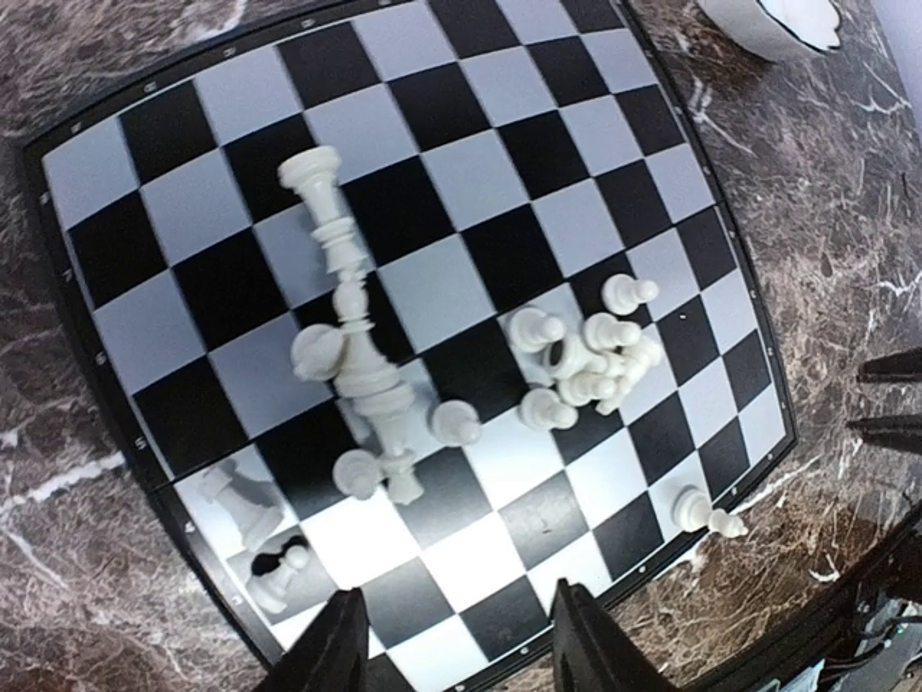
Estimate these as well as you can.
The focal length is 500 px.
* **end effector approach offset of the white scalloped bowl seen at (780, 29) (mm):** 189
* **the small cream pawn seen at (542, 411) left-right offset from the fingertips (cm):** right 2.9
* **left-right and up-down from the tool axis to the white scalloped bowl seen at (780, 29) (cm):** right 18.3; up 17.2
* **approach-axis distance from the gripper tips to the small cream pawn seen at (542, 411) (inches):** 3.2
